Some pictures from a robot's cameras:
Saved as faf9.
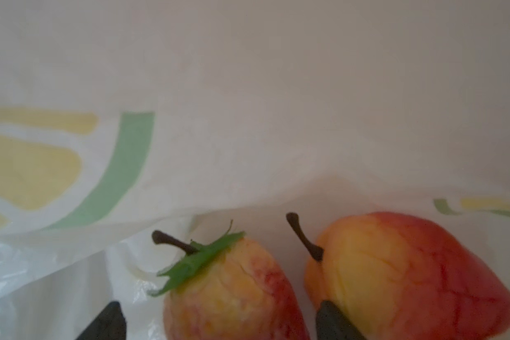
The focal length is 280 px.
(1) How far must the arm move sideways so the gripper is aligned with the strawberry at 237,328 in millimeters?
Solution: 7 millimetres right
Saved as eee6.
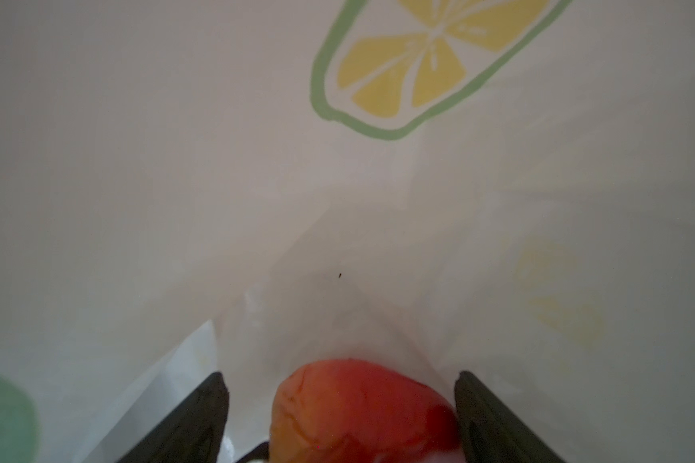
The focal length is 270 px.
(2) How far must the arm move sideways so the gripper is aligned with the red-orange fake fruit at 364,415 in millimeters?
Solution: 8 millimetres right
